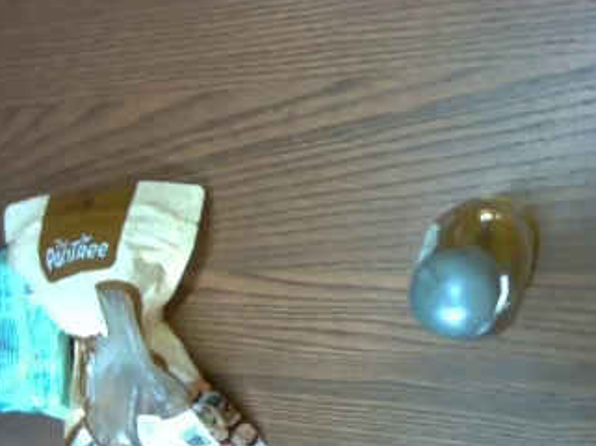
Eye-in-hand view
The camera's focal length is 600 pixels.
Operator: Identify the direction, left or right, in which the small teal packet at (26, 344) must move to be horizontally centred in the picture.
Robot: Right
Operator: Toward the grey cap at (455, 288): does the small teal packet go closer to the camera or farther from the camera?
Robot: Closer
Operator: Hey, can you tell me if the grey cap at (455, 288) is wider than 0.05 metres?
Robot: No
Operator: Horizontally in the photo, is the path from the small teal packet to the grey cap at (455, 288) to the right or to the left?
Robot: Right
